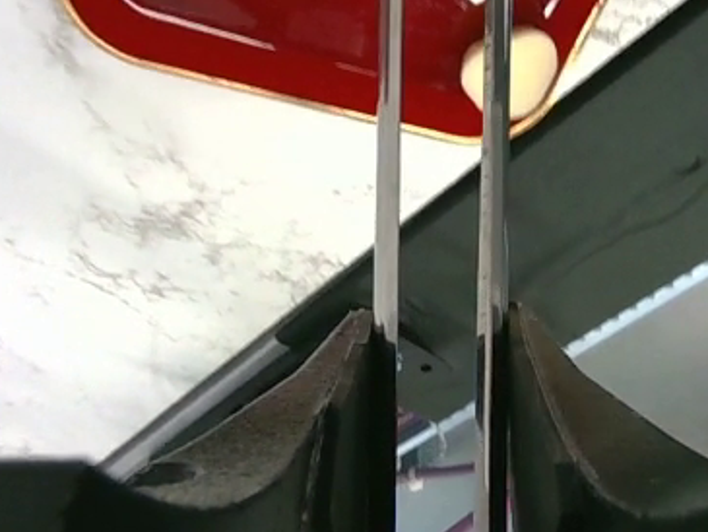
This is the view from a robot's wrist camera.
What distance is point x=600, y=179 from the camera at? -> Approximately 31.2 centimeters.
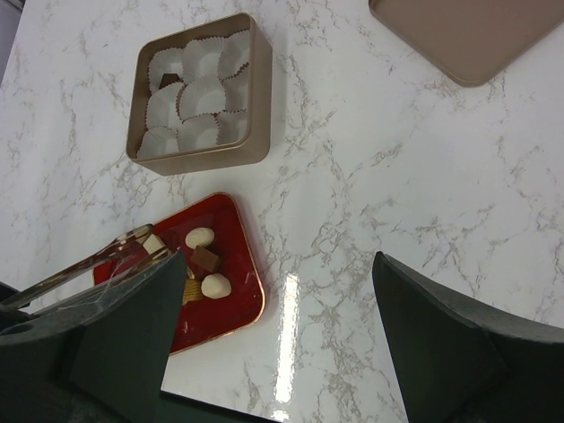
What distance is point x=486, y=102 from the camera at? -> Approximately 36.3 centimeters.
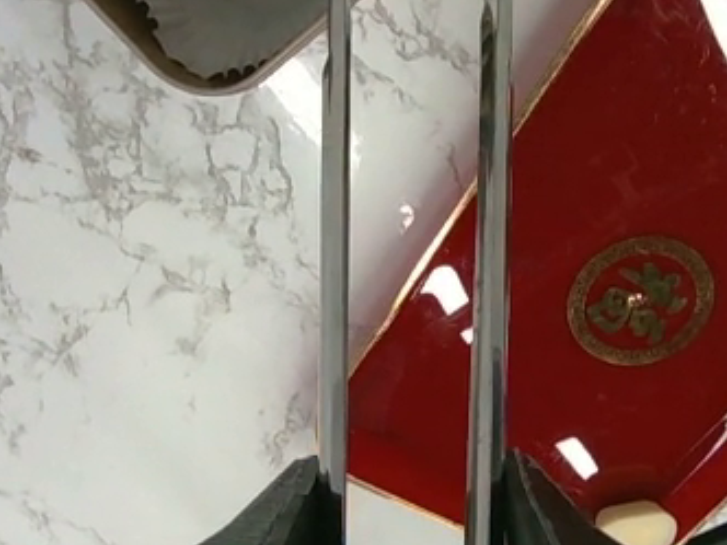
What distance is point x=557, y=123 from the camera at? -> Approximately 29.0 centimeters.
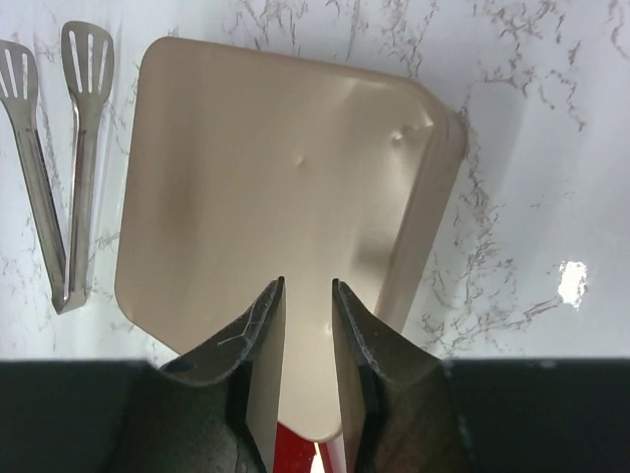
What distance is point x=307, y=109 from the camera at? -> Approximately 17.6 centimeters.
